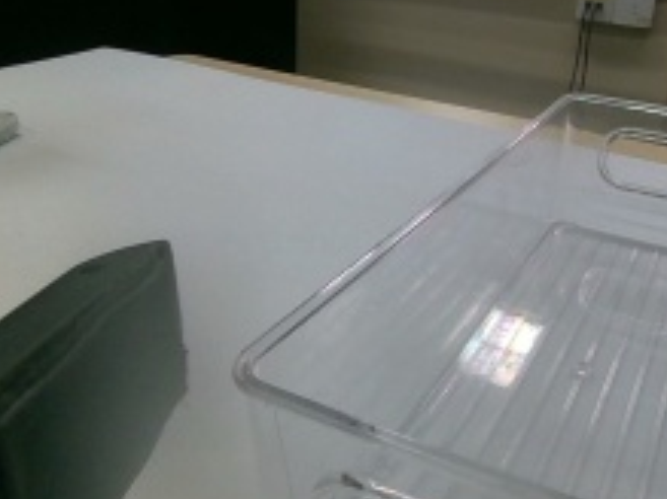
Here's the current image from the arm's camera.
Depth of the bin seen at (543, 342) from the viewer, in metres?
0.259 m.

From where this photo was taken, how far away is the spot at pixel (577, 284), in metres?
0.293 m.

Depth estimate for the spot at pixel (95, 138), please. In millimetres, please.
490 mm.

